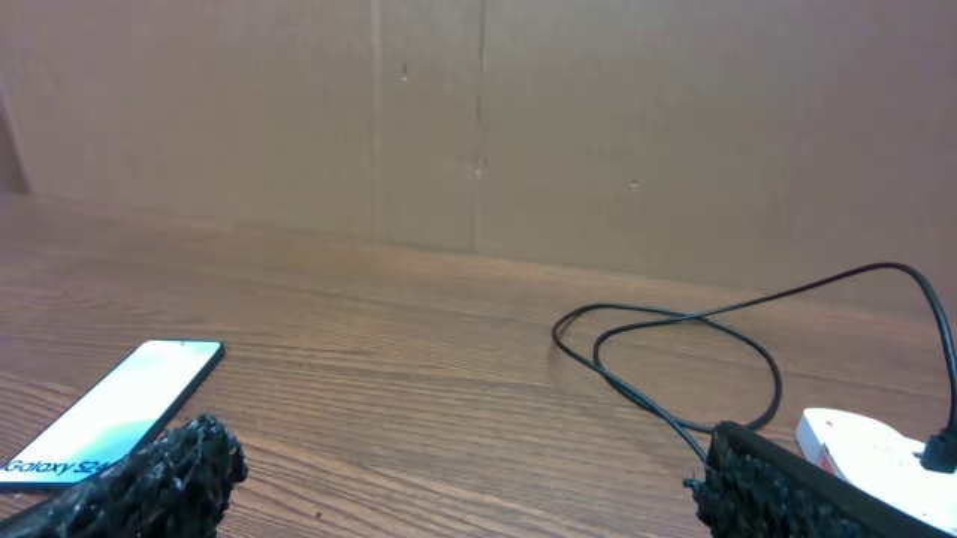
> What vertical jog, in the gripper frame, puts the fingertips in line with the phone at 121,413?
It's 175 millimeters down.
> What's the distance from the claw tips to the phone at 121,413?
Distance is 375 millimeters.
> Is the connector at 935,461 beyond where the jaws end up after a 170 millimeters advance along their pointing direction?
nope
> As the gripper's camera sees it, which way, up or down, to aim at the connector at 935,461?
Down, in its own frame.
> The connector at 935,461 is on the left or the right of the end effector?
It's right for the connector at 935,461.
